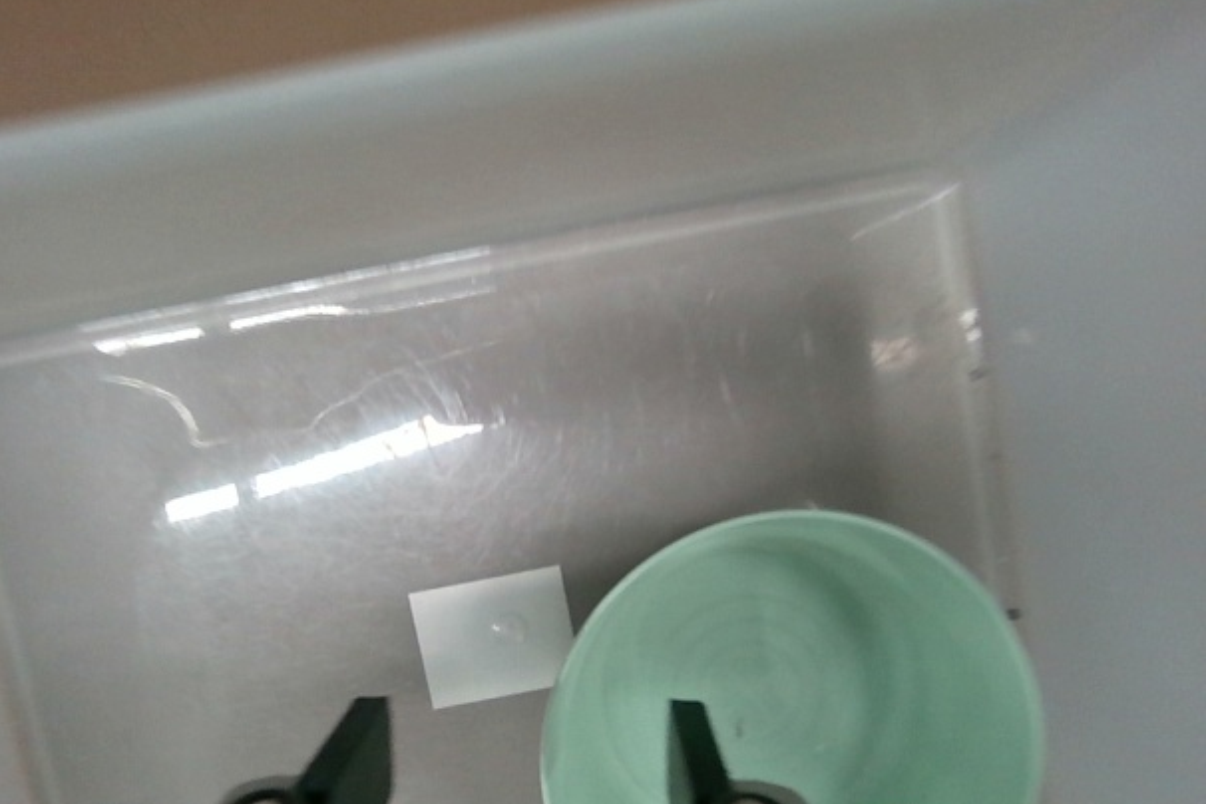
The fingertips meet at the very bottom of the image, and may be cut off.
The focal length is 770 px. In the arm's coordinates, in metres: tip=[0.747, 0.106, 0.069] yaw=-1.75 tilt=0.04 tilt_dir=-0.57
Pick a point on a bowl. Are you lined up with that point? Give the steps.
Bowl: pixel (808, 687)
Going straight down, the gripper lands at: (538, 673)
Offset right in the picture ≈ 0.082 m
Offset up in the picture ≈ -0.008 m
Picture right, in the arm's axes = (cos(yaw), sin(yaw)) = (cos(-1.75), sin(-1.75)) = (-0.178, -0.984)
Picture up, in the arm's axes = (-sin(yaw), cos(yaw)) = (0.984, -0.178)
Move = offset right * picture right + offset up * picture up = 0.082 * (-0.178, -0.984) + (-0.008) * (0.984, -0.178) = (-0.022, -0.079) m
Goal = tip + move = (0.747, 0.106) + (-0.022, -0.079) = (0.725, 0.027) m
Distance to move = sqrt((-0.022)^2 + (-0.079)^2) = 0.082 m
Lined up (within 0.02 m)? 0.082 >= 0.02, so no
